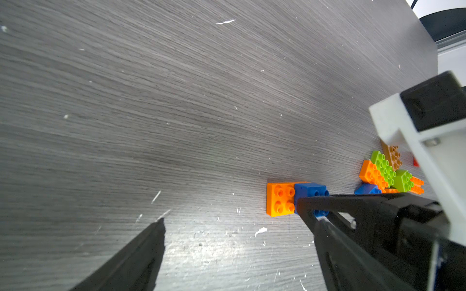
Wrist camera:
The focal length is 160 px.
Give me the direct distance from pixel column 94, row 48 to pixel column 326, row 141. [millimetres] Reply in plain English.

The distance is about 275 mm.

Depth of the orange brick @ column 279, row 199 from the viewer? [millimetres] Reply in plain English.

Its depth is about 179 mm.

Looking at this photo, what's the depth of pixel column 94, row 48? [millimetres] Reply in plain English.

Roughly 123 mm from the viewpoint.

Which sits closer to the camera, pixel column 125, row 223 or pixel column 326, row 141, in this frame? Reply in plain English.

It looks like pixel column 125, row 223 is nearer.

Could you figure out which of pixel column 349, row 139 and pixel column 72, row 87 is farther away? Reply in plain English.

It's pixel column 349, row 139.

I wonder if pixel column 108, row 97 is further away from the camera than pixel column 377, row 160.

No

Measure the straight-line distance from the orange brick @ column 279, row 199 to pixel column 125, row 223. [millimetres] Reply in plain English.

143 mm

